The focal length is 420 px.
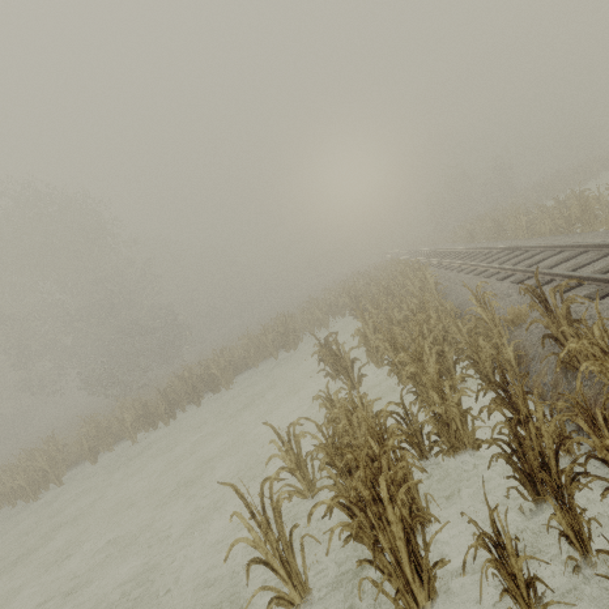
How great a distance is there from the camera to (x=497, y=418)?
7.19 m

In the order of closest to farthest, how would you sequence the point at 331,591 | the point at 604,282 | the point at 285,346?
1. the point at 331,591
2. the point at 604,282
3. the point at 285,346

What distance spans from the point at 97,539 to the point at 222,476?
339 centimetres

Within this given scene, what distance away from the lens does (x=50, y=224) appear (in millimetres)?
34265

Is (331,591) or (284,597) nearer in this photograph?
(284,597)

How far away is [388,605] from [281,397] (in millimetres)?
10682

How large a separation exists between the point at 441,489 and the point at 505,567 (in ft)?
9.03

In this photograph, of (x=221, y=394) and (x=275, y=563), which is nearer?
(x=275, y=563)

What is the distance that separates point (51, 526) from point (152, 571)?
801 centimetres

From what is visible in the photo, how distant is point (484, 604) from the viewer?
164 inches

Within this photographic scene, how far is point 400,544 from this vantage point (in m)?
4.08

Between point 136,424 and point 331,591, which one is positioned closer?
point 331,591

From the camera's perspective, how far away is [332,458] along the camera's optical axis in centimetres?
529

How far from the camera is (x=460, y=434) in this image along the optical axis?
20.2ft

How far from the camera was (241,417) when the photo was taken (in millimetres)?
15399

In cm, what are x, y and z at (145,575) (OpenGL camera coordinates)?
(-285, -494, -810)

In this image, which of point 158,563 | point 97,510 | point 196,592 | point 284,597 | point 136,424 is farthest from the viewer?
point 136,424

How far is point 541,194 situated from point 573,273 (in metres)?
29.2

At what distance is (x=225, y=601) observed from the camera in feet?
20.5
